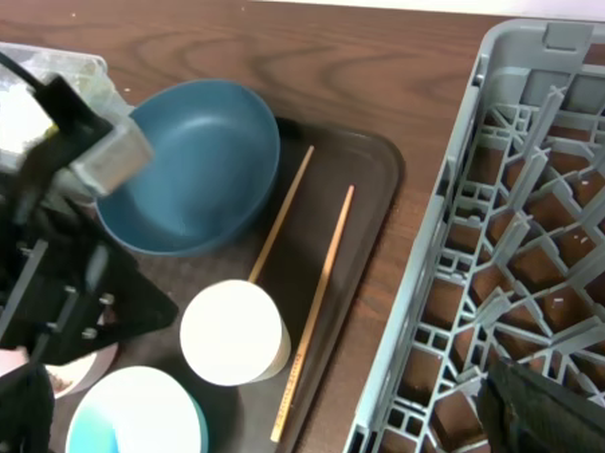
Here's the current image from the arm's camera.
1. Horizontal alignment with the small light-blue bowl @ [189, 201] requires moving which way, left or right?
Left
2. State whether the small white bowl @ [79, 381] appears left or right of the gripper.
Left
3. How far does the black tray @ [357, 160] sit from the gripper fingertips (cm)? Roughly is fine. Don't use digits.
Thirty-seven centimetres
